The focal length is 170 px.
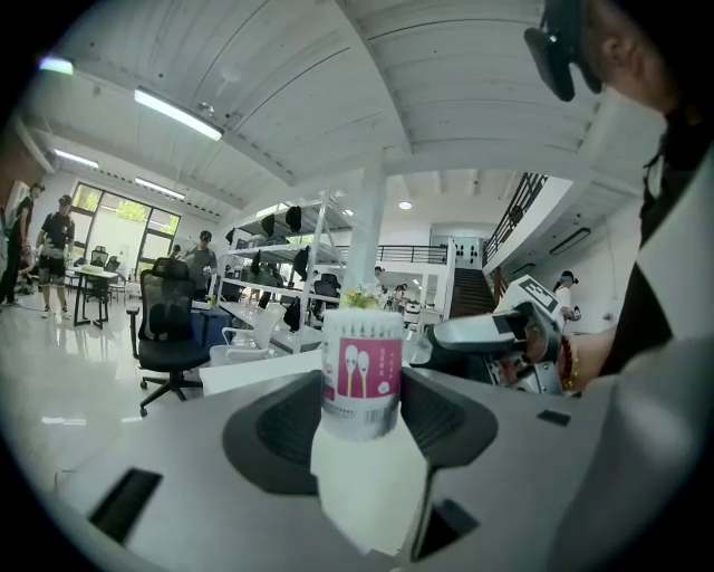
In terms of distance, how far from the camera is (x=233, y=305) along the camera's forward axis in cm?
208.7

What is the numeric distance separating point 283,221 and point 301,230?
0.323 meters

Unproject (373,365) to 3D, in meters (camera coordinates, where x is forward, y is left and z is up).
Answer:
(0.083, -0.008, -0.040)

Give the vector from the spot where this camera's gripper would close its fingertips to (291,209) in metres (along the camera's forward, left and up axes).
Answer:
(1.263, 0.598, 0.764)

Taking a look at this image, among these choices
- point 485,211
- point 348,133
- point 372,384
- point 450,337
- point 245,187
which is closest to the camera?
point 372,384

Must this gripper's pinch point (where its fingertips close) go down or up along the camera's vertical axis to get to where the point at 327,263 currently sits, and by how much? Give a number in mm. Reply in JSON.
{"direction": "up", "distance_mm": 353}

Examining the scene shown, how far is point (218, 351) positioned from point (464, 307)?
4908 mm

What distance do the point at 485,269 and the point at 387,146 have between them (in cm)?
543.0

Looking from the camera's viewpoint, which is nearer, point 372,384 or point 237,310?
point 372,384

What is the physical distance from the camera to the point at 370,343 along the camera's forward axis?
8.4cm

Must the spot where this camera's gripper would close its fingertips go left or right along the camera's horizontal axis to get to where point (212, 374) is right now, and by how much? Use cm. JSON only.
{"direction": "left", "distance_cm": 41.5}

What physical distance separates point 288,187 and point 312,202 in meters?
1.619

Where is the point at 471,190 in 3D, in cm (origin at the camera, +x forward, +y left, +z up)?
(511.9, -430.7, 371.6)

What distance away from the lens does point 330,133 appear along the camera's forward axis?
1534 millimetres

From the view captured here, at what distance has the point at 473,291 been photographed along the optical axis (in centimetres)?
463.7

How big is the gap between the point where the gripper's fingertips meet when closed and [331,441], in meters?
0.284

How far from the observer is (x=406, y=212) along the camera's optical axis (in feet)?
23.742

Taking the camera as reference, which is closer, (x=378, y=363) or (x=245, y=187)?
(x=378, y=363)

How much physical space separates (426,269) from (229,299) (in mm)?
6479

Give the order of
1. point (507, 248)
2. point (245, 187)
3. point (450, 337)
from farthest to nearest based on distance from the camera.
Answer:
point (507, 248) → point (245, 187) → point (450, 337)

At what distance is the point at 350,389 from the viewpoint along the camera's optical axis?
0.271 ft

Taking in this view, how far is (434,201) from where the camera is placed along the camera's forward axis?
662.2 centimetres

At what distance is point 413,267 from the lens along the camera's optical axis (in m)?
6.745

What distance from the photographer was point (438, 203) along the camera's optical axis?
655.5cm

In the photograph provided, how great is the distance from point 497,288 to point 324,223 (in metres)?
4.872

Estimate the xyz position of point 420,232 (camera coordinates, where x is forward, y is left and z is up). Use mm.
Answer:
(7124, -2821, 2511)

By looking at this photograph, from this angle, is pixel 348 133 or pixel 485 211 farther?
pixel 485 211
